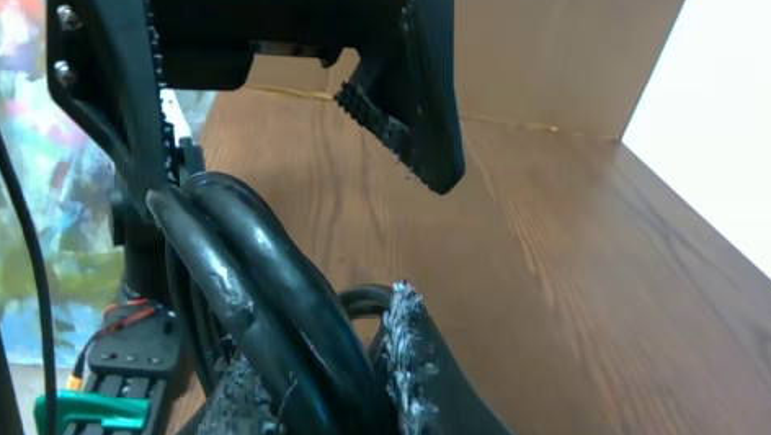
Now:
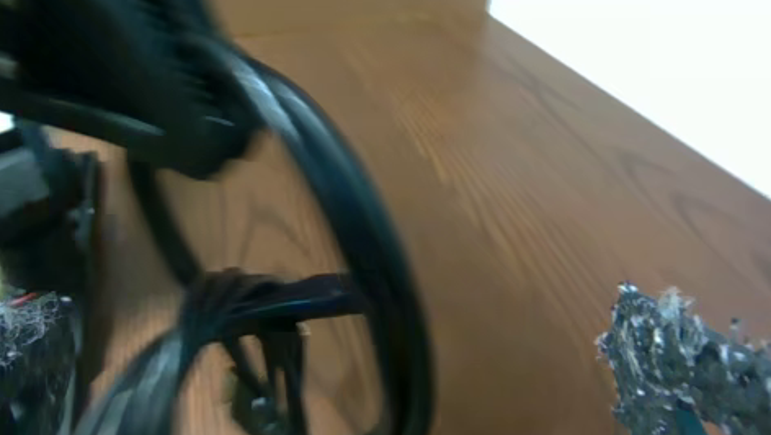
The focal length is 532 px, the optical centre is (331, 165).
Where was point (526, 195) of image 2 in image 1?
[638, 343]
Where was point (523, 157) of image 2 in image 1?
[640, 302]
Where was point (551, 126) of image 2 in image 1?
[676, 278]
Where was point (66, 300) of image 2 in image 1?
[171, 314]
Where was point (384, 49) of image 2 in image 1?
[511, 154]
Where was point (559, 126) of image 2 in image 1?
[685, 280]
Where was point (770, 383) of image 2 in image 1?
on the gripper
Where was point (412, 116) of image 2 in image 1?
[528, 227]
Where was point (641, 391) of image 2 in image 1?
on the gripper
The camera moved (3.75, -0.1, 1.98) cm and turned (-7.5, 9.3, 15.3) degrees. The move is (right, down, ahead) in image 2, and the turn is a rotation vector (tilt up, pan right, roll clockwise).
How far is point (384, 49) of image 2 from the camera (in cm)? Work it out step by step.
Same point in image 1: (511, 154)
Lens distortion: small
Without the rotation = (511, 154) rotated by (7.5, -9.3, -15.3) degrees = (404, 51)
Shift in x = 404 − 384 = 20 px
Pixels from centre = 404 − 331 = 73 px
Depth = (focal length × move right − pixels from centre × move ahead) / shift = (532 × 3.75 − 73 × 1.98) / 20 = (1995 − 144.54) / 20 = 1850.46 / 20 = 92.5 cm
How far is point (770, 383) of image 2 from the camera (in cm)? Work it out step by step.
Same point in image 1: it moves with the camera, so can't triangulate
Depth by eye ≈ 6.5 cm
